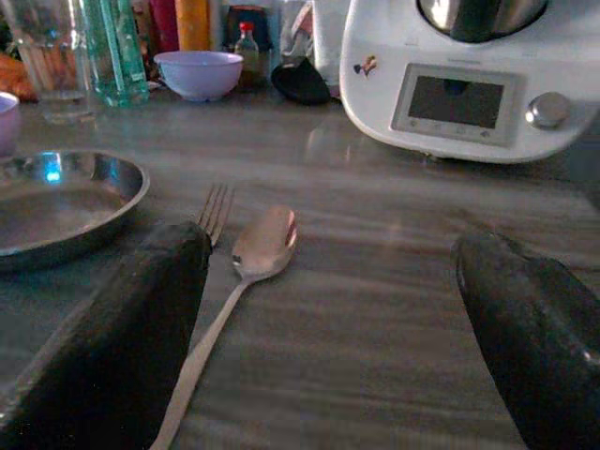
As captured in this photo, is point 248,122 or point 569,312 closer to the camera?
point 569,312

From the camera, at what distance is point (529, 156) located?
0.361 meters

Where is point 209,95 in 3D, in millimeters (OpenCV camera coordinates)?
(-139, -194, 590)

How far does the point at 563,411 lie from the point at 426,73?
0.406m

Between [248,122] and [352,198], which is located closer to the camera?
[352,198]

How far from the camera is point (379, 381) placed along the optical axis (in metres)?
0.175

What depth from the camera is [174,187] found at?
0.338m

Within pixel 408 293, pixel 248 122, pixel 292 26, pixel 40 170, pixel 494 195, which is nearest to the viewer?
pixel 408 293

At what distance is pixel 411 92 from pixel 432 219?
17.0 centimetres

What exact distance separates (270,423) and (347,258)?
12.6 cm

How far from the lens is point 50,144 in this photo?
42.4 cm

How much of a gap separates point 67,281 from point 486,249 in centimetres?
23.0

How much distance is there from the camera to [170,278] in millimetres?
75

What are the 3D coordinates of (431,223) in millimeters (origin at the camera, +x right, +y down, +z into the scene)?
(107, 3, 303)

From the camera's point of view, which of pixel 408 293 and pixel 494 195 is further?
pixel 494 195

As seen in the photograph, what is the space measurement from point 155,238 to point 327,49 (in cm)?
59.5

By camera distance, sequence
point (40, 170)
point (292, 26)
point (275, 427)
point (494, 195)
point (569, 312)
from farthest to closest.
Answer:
point (292, 26) → point (494, 195) → point (40, 170) → point (275, 427) → point (569, 312)

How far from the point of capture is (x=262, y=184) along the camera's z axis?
35.3cm

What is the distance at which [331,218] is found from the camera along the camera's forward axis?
0.302 meters

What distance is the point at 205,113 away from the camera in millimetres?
545

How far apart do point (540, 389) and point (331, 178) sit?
0.313m

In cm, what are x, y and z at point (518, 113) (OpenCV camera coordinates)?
(21.8, -10.5, 37.2)

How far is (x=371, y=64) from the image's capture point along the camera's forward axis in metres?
0.428
